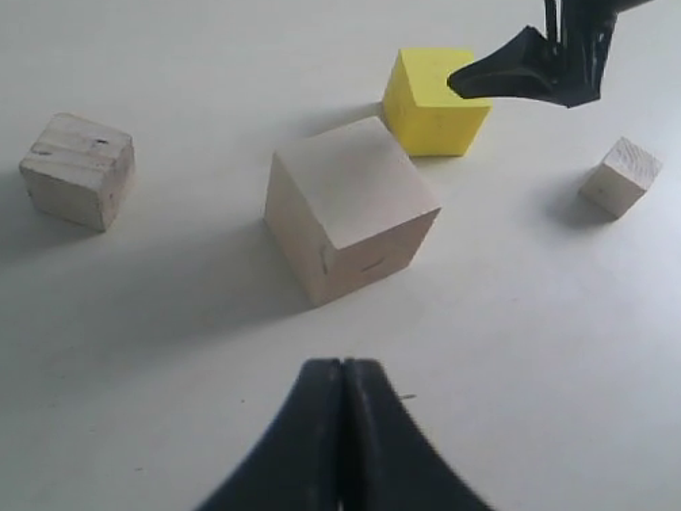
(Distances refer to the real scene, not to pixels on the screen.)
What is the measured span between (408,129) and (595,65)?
0.171m

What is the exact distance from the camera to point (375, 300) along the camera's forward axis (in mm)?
462

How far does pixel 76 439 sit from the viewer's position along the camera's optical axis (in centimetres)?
38.3

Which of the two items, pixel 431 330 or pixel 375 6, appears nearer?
pixel 431 330

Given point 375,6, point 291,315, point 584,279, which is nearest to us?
point 291,315

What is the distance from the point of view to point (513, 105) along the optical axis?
583 mm

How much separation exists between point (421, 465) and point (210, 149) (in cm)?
44.4

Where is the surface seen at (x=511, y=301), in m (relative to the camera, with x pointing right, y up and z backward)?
(0.123, -0.033, -0.482)

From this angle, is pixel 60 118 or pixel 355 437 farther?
pixel 60 118

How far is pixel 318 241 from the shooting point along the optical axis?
0.400 metres

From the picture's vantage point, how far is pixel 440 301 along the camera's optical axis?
1.545 feet

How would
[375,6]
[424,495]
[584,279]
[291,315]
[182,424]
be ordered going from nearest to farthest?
[424,495], [182,424], [291,315], [584,279], [375,6]

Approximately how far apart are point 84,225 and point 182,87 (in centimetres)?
14.4

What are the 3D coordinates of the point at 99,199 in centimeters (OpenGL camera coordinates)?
(-15.0, 3.5, -41.6)

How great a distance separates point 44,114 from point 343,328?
0.885 feet

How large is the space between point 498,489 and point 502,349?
0.093m

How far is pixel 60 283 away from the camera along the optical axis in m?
0.427

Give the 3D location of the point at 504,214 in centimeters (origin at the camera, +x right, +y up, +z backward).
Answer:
(12.8, 3.2, -52.0)

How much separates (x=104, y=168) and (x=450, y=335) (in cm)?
25.1

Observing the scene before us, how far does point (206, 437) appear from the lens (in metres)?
0.396

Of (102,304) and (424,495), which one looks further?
(102,304)

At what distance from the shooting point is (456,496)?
0.250 ft

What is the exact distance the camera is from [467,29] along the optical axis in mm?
624
